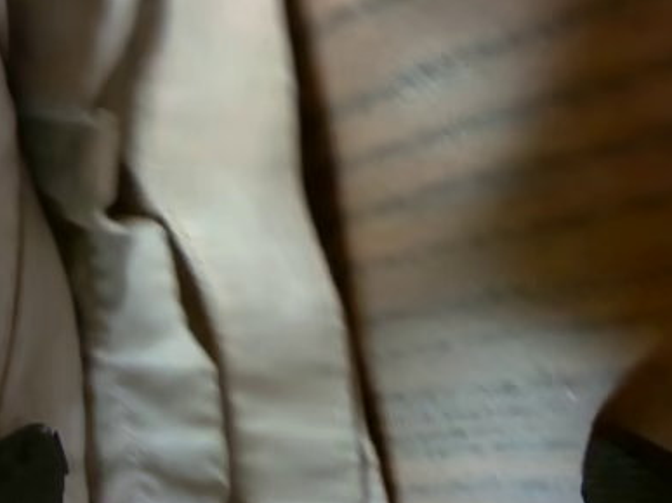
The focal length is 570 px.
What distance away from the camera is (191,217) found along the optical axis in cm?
9.9

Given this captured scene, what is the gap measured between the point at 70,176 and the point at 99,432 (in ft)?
0.192

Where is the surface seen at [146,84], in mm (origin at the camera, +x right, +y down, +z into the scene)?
(-31, -28, 92)

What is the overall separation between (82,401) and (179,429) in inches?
0.86

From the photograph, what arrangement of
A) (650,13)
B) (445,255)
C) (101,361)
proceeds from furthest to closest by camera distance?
(101,361), (445,255), (650,13)

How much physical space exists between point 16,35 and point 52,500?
0.249 ft

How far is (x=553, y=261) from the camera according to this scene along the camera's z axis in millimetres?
88

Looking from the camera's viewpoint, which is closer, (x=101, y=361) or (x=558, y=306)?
(x=558, y=306)

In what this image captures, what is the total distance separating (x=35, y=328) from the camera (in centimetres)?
10.0

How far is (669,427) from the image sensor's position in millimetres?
92

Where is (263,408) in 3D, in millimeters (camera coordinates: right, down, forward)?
(-14, 31, 111)

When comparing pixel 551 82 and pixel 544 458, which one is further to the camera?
pixel 544 458

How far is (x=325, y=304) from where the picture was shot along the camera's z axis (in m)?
0.101

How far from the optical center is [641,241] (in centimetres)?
8.3

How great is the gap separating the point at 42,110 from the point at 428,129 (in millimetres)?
64

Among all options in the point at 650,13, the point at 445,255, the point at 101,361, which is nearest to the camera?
the point at 650,13

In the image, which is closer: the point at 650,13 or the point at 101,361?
the point at 650,13

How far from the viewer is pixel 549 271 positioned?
0.088m

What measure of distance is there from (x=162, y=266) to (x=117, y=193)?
15 millimetres

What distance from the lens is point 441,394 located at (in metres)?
0.103

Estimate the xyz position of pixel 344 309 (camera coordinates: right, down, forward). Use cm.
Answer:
(0.2, 1.1, 10.2)

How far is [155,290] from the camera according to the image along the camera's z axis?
0.106 metres
